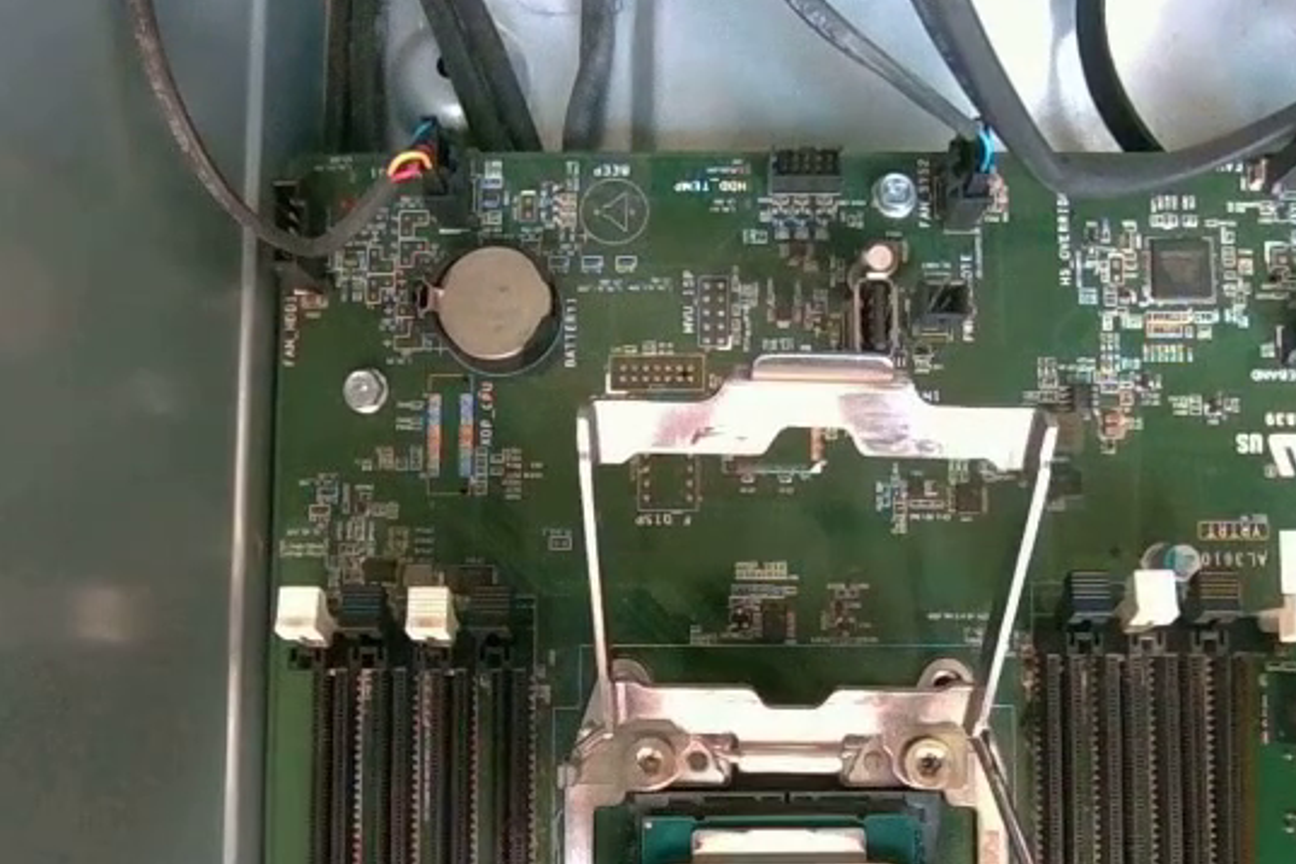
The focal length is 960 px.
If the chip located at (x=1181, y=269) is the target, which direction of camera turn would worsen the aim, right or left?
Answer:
Left.
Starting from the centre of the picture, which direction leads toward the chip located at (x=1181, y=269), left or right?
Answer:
Right.
